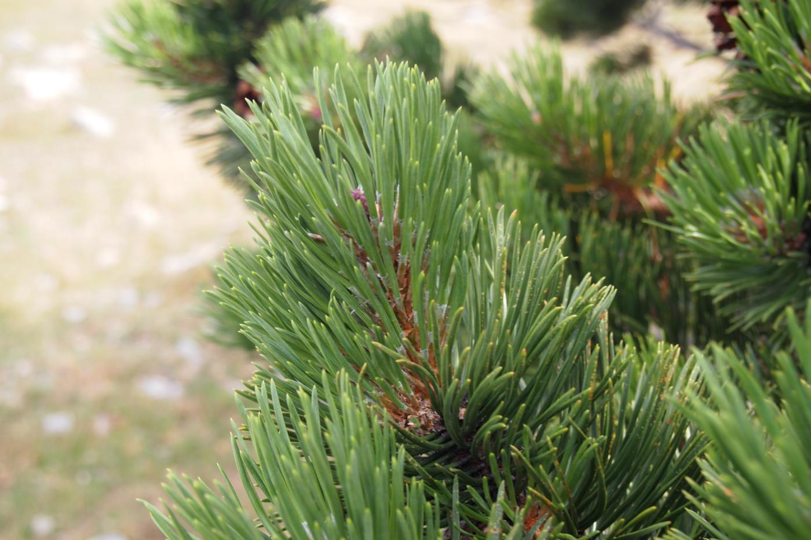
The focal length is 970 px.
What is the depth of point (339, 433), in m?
0.256
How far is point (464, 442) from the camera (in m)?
0.287
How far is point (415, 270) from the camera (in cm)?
28.3
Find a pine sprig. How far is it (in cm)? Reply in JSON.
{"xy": [432, 340], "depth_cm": 28.8}
